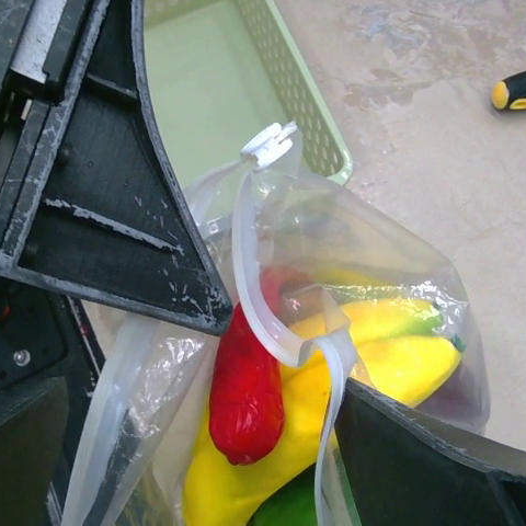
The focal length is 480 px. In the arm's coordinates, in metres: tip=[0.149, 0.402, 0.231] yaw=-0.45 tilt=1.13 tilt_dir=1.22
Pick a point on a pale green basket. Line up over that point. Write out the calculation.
Pale green basket: at (231, 82)
Spot straight below the gripper: (210, 396)
Gap right in the picture ≈ -0.006 m (measured in the arm's xy plane; from this camera angle, the point appears right of the landing spot)
Gap up in the picture ≈ 0.314 m
Picture right, in the arm's axes = (cos(yaw), sin(yaw)) = (cos(-0.45), sin(-0.45)) = (0.900, -0.435)
Picture up, in the arm's axes = (-sin(yaw), cos(yaw)) = (0.435, 0.900)
Move = gap right × picture right + gap up × picture up = -0.006 × (0.900, -0.435) + 0.314 × (0.435, 0.900) = (0.131, 0.285) m
New position = tip + move = (0.149, 0.402) + (0.131, 0.285) = (0.280, 0.687) m
Length of the move = √(0.131² + 0.285²) = 0.314 m
Lined up before the move (within 0.02 m)? 0.314 ≥ 0.02, so no
